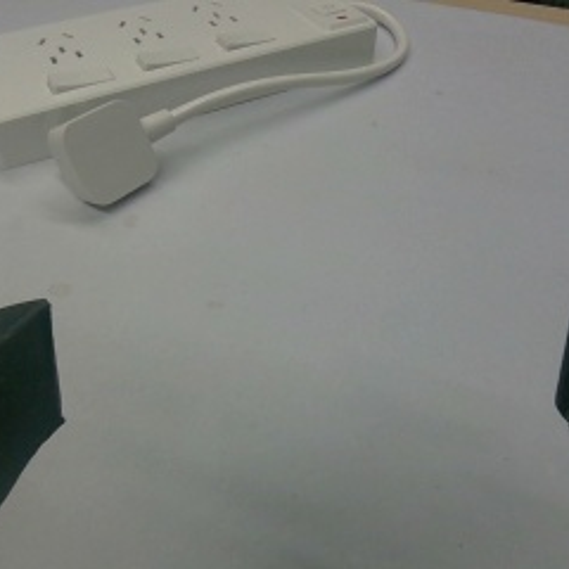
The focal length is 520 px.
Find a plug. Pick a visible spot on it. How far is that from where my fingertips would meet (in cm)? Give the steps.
Where the fingertips would meet: pixel (298, 313), depth ≈ 11.2 cm
Plug: pixel (100, 143), depth ≈ 20.8 cm
Ahead = object depth - fingertip depth = 20.8 - 11.2 = 9.6 cm
Right of the fingertips ≈ -7.2 cm
Down from the fingertips ≈ -6.3 cm
Distance = √(ahead² + right² + down²) = √(9.6² + (-7.2)² + (-6.3)²) = 13.6 cm
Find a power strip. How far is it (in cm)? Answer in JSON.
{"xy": [152, 53], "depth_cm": 25.8}
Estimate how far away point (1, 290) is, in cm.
19.2
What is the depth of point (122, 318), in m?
0.184
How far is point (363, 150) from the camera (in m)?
0.250
